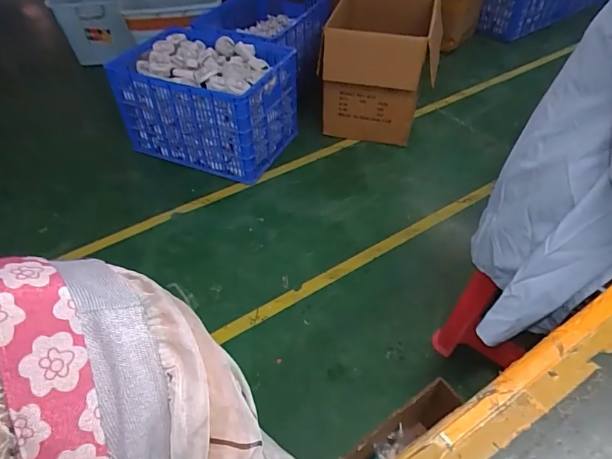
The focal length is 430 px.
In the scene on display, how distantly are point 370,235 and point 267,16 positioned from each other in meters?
1.404

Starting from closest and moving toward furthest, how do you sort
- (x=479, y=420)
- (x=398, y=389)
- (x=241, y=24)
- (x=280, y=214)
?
1. (x=479, y=420)
2. (x=398, y=389)
3. (x=280, y=214)
4. (x=241, y=24)

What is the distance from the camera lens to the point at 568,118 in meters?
0.712

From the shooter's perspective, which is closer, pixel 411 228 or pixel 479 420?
pixel 479 420

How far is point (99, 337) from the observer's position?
0.606 ft

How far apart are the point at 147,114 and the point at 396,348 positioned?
1.333 m

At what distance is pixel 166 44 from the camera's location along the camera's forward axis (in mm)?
1827

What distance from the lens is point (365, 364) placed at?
3.985 ft

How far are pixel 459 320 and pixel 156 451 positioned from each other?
1163mm

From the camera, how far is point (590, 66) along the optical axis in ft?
2.216

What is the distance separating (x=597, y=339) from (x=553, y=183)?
348mm

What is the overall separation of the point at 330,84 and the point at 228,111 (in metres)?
0.518

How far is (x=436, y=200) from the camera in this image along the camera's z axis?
1728mm

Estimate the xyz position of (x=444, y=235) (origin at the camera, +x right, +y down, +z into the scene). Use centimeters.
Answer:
(50.2, 2.0, 156.0)

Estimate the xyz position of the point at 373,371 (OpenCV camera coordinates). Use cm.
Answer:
(18.6, 39.3, 119.4)

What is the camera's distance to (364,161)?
5.987 ft

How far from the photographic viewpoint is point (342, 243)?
1.593 meters

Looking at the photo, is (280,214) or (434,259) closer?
(434,259)

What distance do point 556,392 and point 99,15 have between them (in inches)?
104.00

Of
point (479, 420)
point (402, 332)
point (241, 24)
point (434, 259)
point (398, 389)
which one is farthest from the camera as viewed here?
point (241, 24)

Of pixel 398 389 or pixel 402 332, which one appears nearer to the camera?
pixel 398 389

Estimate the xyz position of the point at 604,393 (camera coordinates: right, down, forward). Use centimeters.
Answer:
(29.8, 16.4, 43.0)

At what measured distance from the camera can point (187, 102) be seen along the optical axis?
1.630 metres
